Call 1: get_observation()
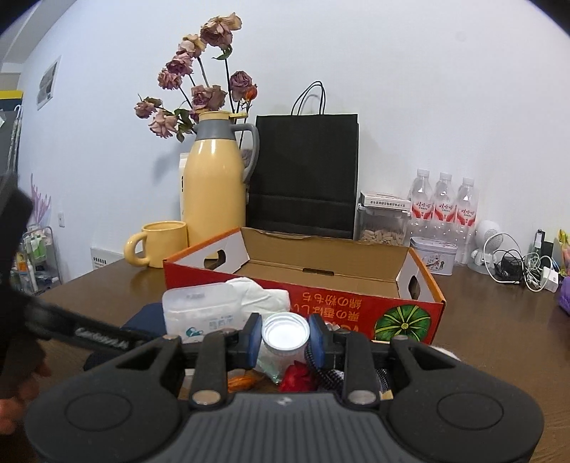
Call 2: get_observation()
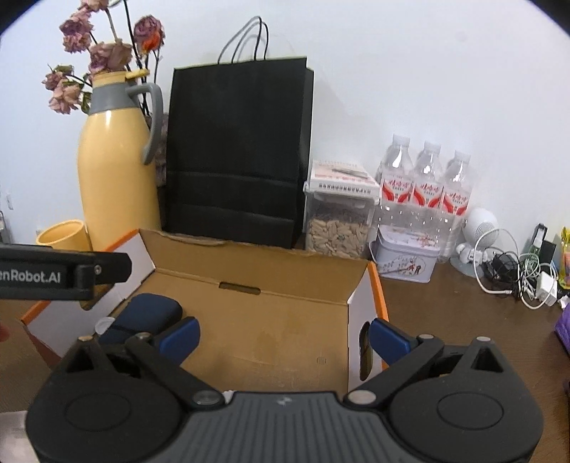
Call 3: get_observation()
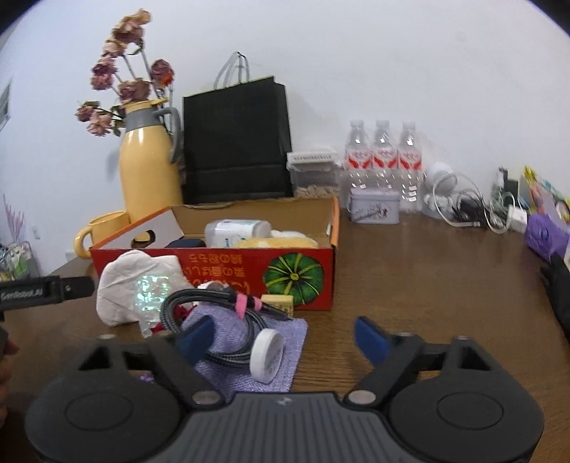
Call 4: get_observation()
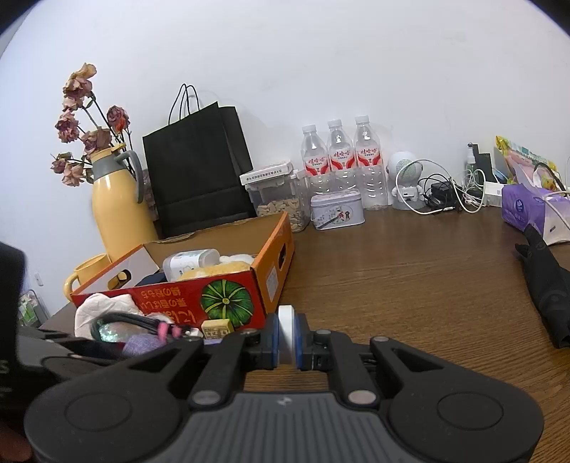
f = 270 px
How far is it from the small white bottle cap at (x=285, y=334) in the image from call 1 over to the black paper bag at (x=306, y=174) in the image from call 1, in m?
0.509
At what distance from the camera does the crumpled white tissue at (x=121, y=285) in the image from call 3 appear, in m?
0.240
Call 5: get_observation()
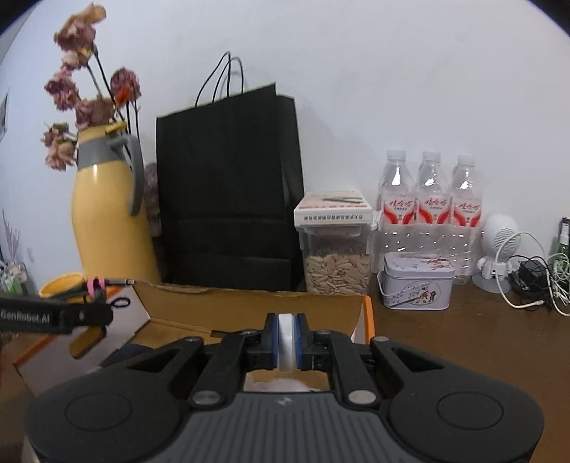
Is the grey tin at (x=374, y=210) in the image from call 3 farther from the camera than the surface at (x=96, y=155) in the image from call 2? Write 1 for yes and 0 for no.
1
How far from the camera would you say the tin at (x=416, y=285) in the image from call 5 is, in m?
0.337
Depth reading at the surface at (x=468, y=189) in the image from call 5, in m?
0.355
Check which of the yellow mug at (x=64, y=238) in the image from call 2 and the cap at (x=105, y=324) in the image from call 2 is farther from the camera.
yellow mug
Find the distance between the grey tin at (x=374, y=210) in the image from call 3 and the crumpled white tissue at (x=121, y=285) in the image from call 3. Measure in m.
0.470
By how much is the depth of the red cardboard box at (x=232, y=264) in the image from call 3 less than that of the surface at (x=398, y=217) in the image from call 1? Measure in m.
0.250
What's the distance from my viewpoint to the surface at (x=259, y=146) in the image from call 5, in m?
0.358
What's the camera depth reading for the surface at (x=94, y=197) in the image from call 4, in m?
0.495
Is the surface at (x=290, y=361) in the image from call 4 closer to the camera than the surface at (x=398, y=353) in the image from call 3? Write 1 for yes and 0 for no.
0
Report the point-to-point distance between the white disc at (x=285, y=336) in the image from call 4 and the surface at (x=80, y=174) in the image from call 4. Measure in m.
0.757
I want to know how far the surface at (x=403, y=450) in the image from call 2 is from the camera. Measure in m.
0.037
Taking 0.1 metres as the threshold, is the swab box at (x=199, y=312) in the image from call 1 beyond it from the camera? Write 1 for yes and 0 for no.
1
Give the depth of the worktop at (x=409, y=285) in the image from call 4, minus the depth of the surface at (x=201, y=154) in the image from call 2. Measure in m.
-0.139
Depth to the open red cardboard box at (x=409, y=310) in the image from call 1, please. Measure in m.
0.238
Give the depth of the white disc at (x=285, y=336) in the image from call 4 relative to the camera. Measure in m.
0.111
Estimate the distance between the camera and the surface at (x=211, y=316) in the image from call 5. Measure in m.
0.324
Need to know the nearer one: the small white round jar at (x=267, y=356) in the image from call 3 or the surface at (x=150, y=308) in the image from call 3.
small white round jar at (x=267, y=356) in the image from call 3
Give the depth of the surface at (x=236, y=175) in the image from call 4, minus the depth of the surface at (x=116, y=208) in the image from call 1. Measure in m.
-0.411
